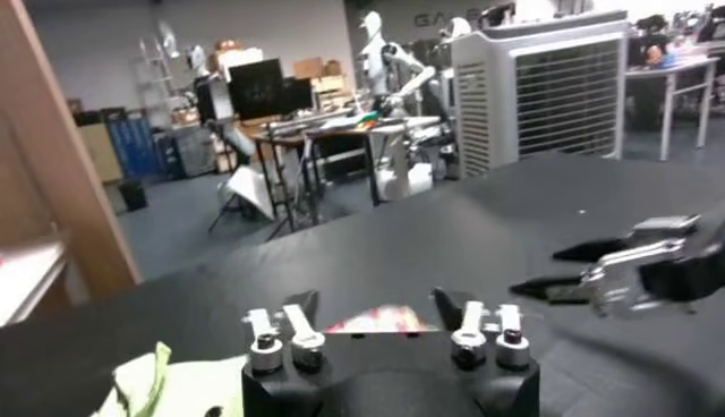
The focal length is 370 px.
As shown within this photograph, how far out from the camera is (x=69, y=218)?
109.1 centimetres

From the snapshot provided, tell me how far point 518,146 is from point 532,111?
0.138 m

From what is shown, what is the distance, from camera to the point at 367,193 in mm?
3592

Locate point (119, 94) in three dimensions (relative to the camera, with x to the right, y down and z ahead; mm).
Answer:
(-4365, -2059, 6606)

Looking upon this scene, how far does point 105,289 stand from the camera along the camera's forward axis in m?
1.072

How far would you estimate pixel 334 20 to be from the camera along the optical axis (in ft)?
24.724

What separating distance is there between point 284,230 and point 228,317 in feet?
8.283

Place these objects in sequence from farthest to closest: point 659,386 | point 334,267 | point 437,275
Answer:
point 334,267 → point 437,275 → point 659,386

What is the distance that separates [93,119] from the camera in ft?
21.136

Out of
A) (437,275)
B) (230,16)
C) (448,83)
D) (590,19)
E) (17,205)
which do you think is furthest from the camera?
(230,16)

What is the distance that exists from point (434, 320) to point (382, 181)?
2694mm

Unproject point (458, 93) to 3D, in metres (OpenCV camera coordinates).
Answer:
(0.425, -0.519, 1.659)

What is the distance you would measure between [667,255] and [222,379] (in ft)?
1.089

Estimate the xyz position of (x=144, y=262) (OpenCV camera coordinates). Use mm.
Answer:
(-1717, 412, 2902)

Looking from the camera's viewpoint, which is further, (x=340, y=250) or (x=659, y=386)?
(x=340, y=250)

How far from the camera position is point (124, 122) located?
6.540m

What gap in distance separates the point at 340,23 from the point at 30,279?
25.930ft

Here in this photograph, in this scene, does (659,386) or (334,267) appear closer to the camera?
(659,386)

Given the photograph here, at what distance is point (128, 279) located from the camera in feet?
3.282

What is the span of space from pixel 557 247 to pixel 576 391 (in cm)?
24.7

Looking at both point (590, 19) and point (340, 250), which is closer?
point (340, 250)

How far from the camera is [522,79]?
1346mm

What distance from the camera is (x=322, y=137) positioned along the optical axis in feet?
7.558
